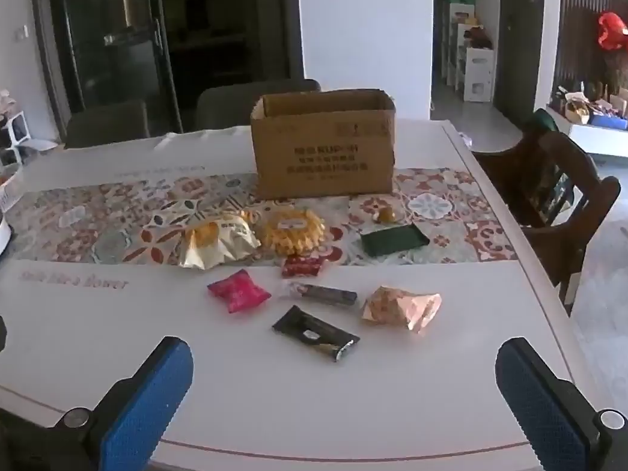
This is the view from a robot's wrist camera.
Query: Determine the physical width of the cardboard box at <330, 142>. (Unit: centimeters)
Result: 22.5
